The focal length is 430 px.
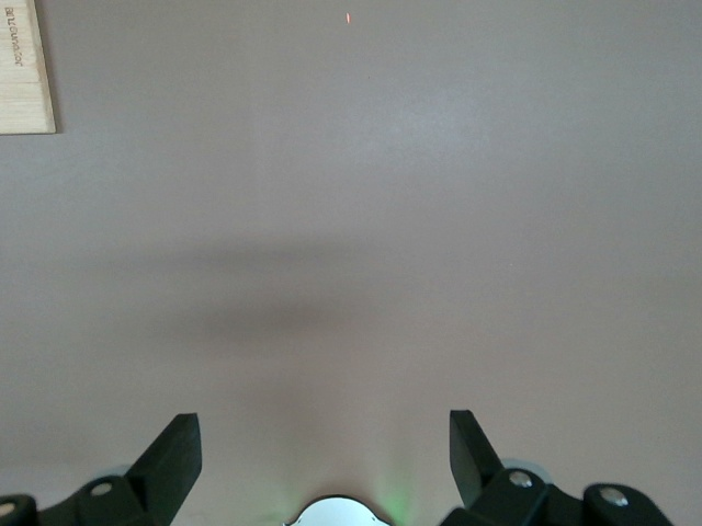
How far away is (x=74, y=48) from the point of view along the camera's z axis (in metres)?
0.57

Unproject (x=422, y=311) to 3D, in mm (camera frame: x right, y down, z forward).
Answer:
(105, 71, 644)

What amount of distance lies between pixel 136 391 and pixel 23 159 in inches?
15.05

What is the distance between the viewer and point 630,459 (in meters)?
0.70

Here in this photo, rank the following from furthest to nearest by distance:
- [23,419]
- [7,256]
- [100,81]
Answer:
1. [23,419]
2. [7,256]
3. [100,81]

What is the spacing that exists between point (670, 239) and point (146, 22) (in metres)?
0.80

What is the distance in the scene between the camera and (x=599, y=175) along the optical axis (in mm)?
601

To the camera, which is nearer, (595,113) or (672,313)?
(595,113)

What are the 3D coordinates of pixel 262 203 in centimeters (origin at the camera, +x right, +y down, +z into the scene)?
(-13.1, -8.9, 61.2)

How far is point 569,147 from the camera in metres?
0.59

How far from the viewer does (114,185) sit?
0.61m

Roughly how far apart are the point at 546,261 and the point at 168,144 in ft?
1.88

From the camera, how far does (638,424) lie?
68.2 centimetres

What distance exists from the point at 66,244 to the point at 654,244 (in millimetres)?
871

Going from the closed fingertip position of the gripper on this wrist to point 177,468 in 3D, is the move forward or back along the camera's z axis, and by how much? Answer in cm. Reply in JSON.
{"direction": "back", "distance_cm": 3.4}

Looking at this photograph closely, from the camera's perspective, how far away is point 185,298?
64.2 cm

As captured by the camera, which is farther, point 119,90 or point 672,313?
point 672,313

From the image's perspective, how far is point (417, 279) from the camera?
634 mm

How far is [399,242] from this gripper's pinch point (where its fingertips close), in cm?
47.5

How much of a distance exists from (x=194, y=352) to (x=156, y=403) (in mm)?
114

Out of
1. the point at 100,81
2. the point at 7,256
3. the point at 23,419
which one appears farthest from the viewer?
the point at 23,419

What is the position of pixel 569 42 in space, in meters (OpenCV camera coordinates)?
(0.290, -0.299, 0.564)

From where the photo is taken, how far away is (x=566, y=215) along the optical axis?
61.3 centimetres

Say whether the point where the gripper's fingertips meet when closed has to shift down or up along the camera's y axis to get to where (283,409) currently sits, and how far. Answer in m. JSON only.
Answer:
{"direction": "down", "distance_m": 0.172}

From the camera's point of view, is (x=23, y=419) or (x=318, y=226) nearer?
(x=318, y=226)

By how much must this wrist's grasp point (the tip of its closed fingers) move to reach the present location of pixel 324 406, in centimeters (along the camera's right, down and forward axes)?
(-3.7, 16.6, 51.4)

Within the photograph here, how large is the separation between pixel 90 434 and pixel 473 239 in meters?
0.69
